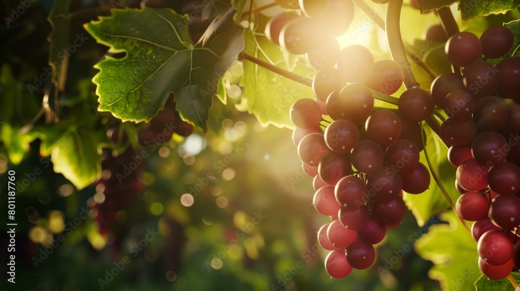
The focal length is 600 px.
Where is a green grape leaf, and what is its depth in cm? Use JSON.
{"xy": [161, 63], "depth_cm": 37.7}
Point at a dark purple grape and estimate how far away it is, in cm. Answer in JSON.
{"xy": [463, 49], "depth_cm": 30.4}
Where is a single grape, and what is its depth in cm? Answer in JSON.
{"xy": [351, 104], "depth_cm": 30.0}
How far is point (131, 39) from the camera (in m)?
0.379
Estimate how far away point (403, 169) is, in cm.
30.4
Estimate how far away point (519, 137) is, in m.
0.299
